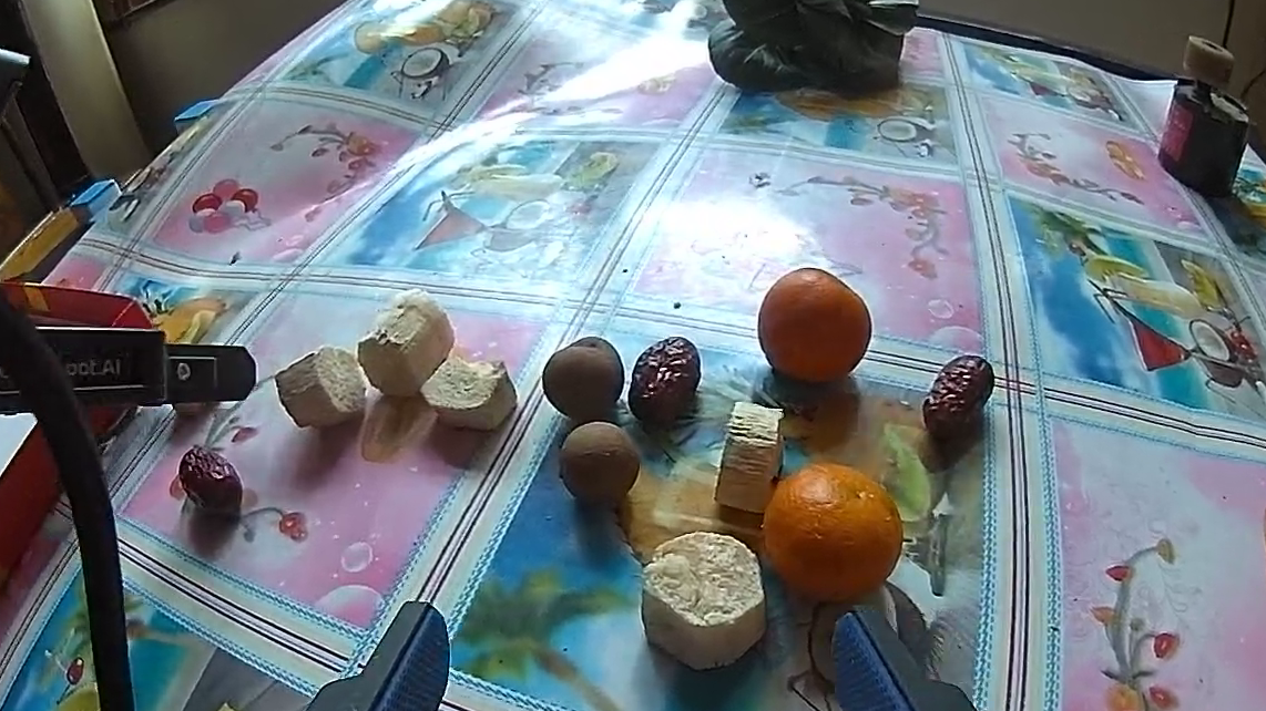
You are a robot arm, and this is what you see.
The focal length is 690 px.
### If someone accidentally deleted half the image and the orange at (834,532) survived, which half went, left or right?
left

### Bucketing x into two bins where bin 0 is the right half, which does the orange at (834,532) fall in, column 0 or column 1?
column 0

